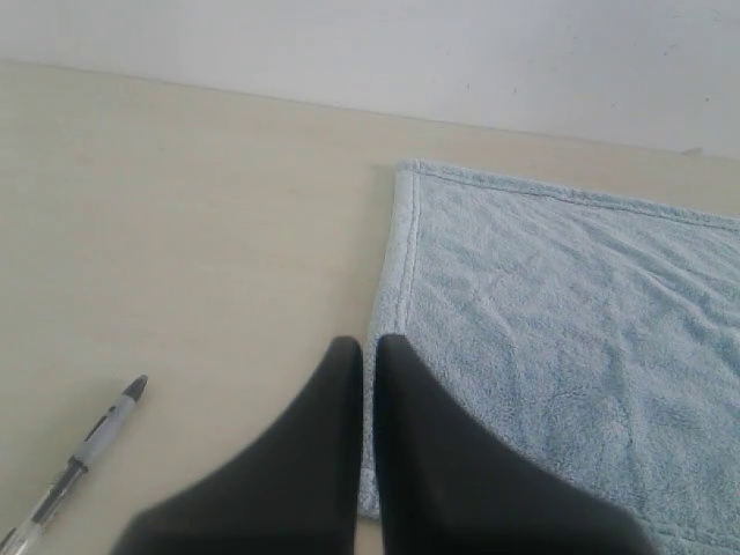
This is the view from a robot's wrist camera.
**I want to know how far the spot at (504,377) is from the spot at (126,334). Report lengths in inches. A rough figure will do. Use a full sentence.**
The segment joining the spot at (504,377) and the spot at (126,334) has a length of 9 inches.

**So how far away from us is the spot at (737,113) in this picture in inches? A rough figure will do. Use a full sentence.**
In this image, the depth of the spot at (737,113) is roughly 26 inches.

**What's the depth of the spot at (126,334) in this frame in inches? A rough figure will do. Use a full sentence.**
The spot at (126,334) sits 14 inches from the camera.

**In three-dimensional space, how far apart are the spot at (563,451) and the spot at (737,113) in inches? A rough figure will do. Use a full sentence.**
The vector from the spot at (563,451) to the spot at (737,113) has a length of 21 inches.

